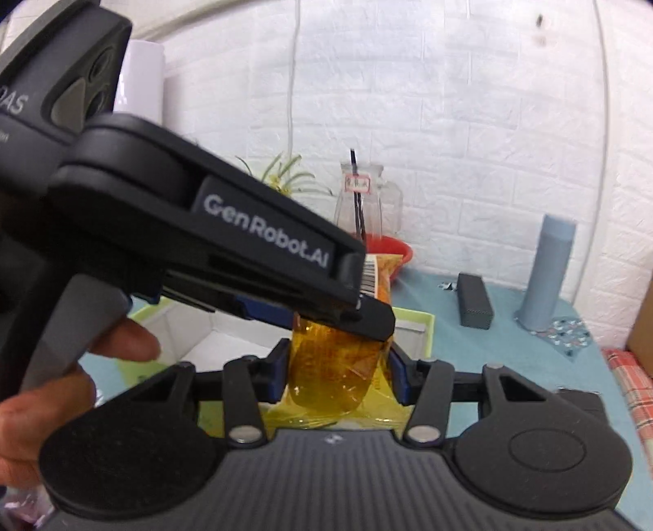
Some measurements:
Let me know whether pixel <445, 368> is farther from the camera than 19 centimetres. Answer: no
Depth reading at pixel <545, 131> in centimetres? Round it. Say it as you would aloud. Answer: forty-three centimetres
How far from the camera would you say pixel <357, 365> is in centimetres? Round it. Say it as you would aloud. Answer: thirteen centimetres
